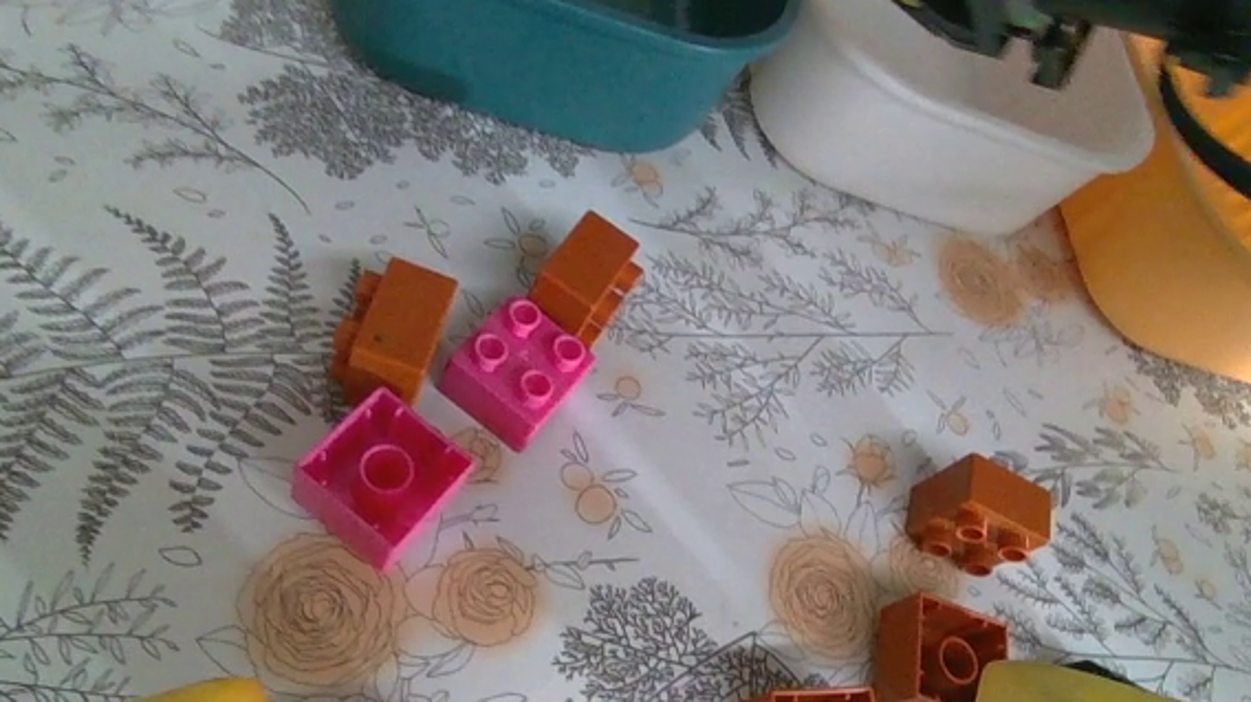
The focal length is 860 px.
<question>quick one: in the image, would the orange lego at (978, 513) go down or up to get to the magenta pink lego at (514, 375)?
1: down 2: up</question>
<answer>2</answer>
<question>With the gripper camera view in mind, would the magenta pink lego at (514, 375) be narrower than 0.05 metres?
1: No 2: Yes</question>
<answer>2</answer>
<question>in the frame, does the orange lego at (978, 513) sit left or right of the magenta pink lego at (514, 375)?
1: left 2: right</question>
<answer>2</answer>
